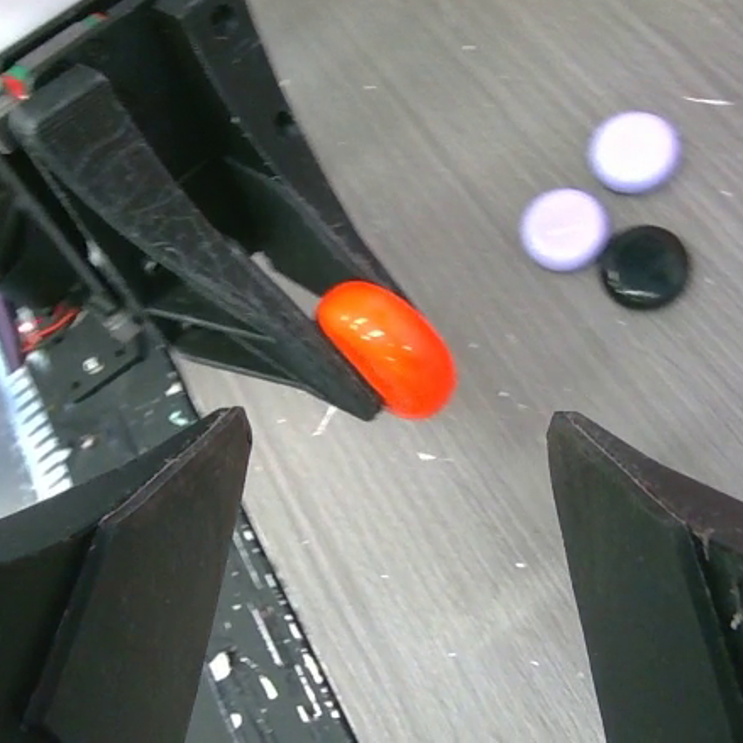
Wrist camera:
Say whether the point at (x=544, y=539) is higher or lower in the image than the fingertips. lower
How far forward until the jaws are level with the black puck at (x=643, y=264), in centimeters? 18.3 cm
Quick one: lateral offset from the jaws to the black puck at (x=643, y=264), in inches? right 5.2 in
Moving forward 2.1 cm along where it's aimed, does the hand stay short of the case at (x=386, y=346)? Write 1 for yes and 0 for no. 1
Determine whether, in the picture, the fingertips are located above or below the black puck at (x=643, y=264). below
